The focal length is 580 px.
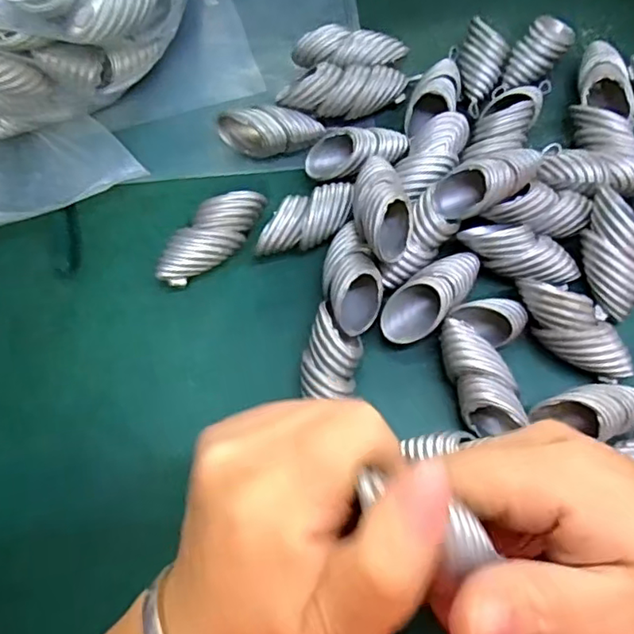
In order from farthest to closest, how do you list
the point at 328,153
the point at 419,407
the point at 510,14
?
the point at 510,14
the point at 328,153
the point at 419,407

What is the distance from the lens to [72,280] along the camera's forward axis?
30.5 cm

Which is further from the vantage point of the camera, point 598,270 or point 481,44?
point 481,44

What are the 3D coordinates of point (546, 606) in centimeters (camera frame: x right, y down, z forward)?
(5.9, 7.5, 15.0)

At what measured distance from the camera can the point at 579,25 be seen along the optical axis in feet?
1.20

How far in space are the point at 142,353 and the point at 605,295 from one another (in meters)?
0.24

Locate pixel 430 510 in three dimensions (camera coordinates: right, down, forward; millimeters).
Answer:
(28, 47, 141)

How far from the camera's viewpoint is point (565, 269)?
0.29m

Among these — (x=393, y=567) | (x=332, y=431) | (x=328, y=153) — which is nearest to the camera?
(x=393, y=567)

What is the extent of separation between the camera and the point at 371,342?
0.29m

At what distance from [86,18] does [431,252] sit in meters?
0.19

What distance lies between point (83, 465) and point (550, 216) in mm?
263

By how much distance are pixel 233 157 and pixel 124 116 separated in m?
0.07

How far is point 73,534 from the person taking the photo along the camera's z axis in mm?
270

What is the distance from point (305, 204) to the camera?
0.980ft

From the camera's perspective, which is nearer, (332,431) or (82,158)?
(332,431)

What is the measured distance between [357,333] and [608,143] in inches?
6.84

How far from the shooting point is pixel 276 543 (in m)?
0.15

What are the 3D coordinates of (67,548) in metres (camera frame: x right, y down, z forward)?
(-0.115, 0.106, 0.266)

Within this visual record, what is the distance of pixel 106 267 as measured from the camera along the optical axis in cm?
30.8

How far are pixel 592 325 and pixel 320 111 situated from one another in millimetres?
185

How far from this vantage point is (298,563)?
14.7 cm

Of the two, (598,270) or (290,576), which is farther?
(598,270)
